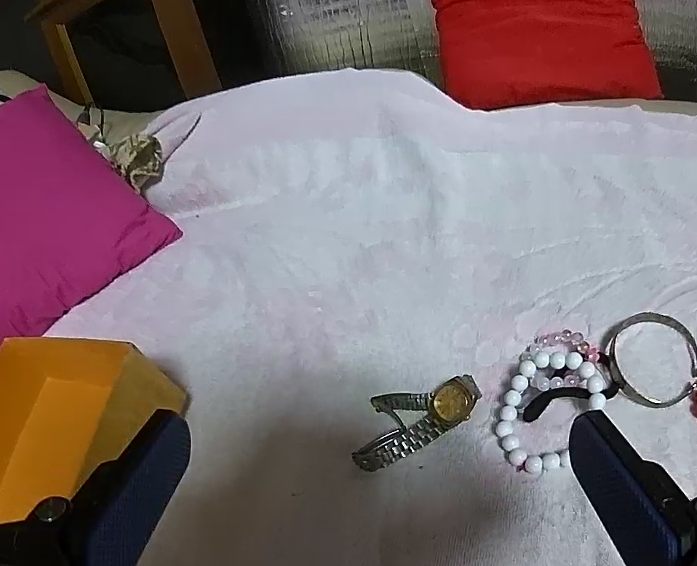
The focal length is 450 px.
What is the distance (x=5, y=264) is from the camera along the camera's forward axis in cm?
39.6

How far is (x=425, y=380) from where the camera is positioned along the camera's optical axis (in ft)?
0.876

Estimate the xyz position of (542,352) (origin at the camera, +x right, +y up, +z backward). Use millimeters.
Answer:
(117, -42, -252)

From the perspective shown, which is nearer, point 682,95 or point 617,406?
point 617,406

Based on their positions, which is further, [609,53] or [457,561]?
[609,53]

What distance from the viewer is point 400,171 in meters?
0.474

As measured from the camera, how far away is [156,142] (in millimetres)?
571

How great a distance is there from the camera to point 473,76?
67.4 cm

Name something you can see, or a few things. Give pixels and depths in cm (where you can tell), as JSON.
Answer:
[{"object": "thin black hair tie", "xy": [533, 409]}, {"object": "red cushion", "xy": [538, 20], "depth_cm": 63.0}, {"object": "magenta cushion", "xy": [6, 230], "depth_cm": 40.7}, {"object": "wristwatch", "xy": [421, 423], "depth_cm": 24.7}, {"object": "pink bead bracelet", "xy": [564, 340]}, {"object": "pale pink towel", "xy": [377, 238], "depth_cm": 39.4}]

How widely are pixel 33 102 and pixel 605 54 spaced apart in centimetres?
92.5

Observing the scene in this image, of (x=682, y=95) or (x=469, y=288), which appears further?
(x=682, y=95)

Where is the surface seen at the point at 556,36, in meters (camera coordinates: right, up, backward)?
(0.350, 0.425, -0.622)

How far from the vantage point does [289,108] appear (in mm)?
596

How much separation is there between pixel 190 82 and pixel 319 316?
752 millimetres

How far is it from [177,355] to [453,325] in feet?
0.707

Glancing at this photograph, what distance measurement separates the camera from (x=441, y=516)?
0.201 meters

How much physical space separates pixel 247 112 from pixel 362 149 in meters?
0.215

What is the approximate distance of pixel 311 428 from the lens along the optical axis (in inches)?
10.28
